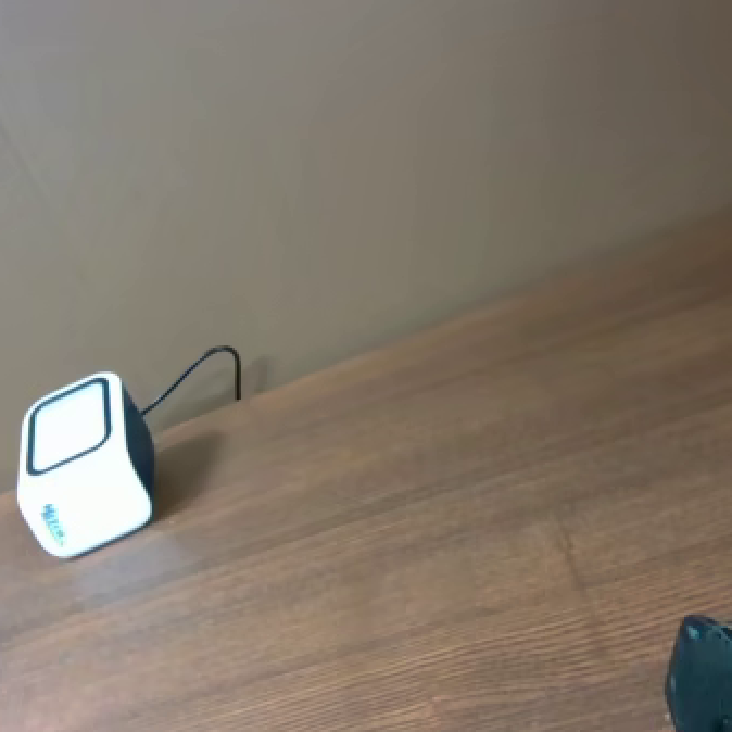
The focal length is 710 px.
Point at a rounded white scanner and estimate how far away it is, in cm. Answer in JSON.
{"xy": [87, 444], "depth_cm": 52.0}
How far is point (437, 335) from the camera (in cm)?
60.7
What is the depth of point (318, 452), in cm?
51.4
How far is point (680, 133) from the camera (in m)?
0.57
